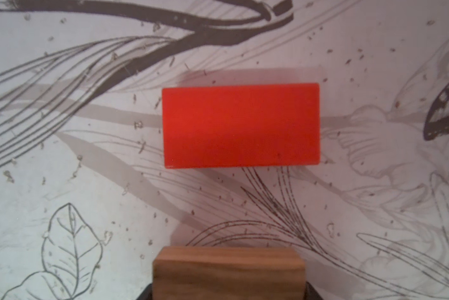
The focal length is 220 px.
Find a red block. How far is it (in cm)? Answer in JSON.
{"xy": [245, 125], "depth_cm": 8.2}
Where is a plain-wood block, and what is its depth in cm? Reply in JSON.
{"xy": [224, 292], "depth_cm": 8.2}
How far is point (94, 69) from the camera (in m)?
0.10
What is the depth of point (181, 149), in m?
0.08
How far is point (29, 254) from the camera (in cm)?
10.3
